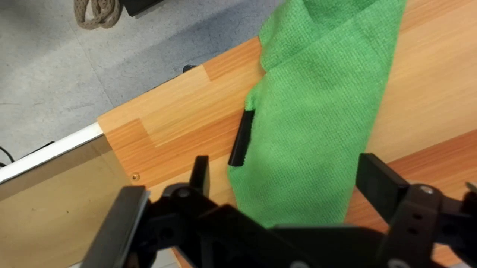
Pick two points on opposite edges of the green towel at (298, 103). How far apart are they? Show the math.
Physical size ≈ 10.0 cm
Endpoints: (249, 92), (374, 122)
Size in the image = sqrt((374 - 249)^2 + (122 - 92)^2) = 129 px
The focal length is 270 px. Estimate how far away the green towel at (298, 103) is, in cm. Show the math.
Depth = focal length * physical size / size in the image = 270 * 10.0 / 129 = 20.9 cm
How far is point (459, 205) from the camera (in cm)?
10.9
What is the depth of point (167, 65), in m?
0.83
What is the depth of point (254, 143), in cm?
23.1
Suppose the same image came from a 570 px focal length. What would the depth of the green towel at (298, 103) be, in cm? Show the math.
Depth = focal length * physical size / size in the image = 570 * 10.0 / 129 = 44.2 cm
